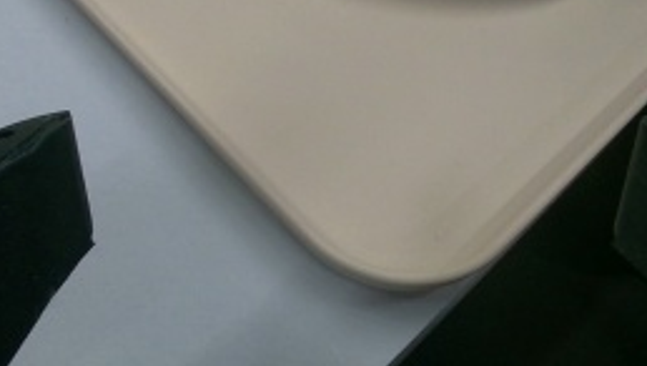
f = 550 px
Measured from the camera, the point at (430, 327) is 14.3cm away.
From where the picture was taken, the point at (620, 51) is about 20.2cm away.
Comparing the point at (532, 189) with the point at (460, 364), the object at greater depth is the point at (532, 189).
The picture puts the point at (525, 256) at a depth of 15.7cm.
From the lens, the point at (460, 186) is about 16.5cm away.
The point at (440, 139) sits 17.5cm from the camera.
